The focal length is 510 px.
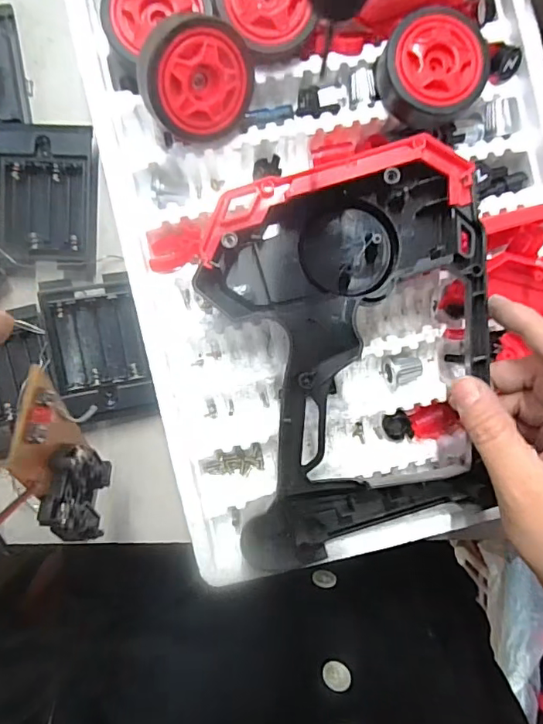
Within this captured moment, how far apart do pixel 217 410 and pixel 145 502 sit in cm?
7.5

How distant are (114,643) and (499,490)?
11.53 inches

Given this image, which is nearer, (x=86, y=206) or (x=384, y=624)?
(x=86, y=206)

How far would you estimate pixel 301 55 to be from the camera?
289mm

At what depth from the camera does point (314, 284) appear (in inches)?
10.95

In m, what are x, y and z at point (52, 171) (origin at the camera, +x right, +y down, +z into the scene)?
(-0.128, -0.112, 0.301)

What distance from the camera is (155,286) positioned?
286mm

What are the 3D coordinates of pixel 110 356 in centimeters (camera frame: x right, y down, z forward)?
(-9.6, -0.3, 30.6)

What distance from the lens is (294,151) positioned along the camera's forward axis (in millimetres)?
306

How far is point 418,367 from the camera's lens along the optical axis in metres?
0.305

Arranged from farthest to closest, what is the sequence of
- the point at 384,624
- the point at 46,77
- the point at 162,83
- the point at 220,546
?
1. the point at 384,624
2. the point at 46,77
3. the point at 220,546
4. the point at 162,83

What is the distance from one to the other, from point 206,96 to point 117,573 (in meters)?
0.341

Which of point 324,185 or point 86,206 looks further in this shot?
point 86,206

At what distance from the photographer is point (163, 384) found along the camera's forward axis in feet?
0.905

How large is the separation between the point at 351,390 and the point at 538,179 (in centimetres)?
16.5

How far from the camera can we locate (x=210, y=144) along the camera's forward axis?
287 mm

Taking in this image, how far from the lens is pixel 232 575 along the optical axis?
0.920ft

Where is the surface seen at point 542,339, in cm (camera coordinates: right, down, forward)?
(12.2, -1.0, 23.1)

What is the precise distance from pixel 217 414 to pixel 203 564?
0.276 feet

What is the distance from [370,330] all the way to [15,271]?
0.218 meters

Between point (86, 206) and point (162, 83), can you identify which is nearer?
point (162, 83)

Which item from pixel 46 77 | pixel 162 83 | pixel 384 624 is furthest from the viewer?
pixel 384 624

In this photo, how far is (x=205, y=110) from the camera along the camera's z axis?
0.267 m
